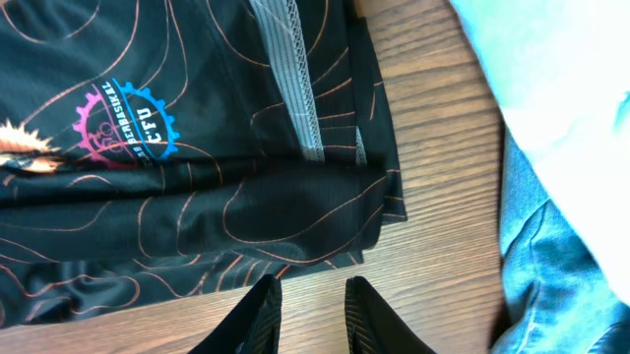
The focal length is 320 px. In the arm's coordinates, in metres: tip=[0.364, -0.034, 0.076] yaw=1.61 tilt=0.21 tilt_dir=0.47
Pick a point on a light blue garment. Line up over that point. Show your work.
Light blue garment: at (569, 315)
Where the gripper would land: (300, 174)
Error right in the image ≈ 0.168 m
Error up in the image ≈ -0.105 m
Image right, in the arm's axes = (cos(yaw), sin(yaw)) = (cos(1.61), sin(1.61)) = (-0.039, 0.999)
Image up, in the arm's axes = (-sin(yaw), cos(yaw)) = (-0.999, -0.039)
Move = error right × image right + error up × image up = 0.168 × (-0.039, 0.999) + (-0.105) × (-0.999, -0.039) = (0.098, 0.172) m
New position = tip + move = (0.364, -0.034) + (0.098, 0.172) = (0.462, 0.138) m
Distance to move = √(0.098² + 0.172²) = 0.198 m
Already lined up (within 0.02 m)? 0.198 ≥ 0.02, so no
